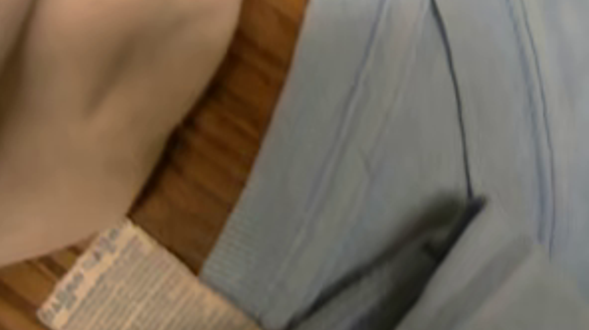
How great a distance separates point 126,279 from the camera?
138 millimetres

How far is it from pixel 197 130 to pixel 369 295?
4.9 cm

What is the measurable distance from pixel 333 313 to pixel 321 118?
1.60 inches

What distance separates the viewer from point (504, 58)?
0.441 ft

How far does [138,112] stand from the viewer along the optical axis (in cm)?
12.5

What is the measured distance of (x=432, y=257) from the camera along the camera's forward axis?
0.132 meters

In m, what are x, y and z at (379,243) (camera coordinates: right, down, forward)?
(0.018, 0.016, 0.134)

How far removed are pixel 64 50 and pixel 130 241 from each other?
0.141 feet

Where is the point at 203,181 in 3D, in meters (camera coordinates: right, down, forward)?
(-0.018, 0.004, 0.138)

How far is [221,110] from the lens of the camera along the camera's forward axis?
13.9cm

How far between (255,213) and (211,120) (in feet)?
0.071

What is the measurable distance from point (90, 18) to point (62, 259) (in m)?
0.053

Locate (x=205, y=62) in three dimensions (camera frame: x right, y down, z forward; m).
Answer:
(-0.016, -0.019, 0.128)

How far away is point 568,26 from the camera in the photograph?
0.135m

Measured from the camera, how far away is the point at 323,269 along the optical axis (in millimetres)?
134

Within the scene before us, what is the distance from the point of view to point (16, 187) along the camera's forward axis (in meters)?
0.121

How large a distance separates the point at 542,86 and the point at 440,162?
27mm

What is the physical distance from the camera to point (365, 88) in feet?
0.448
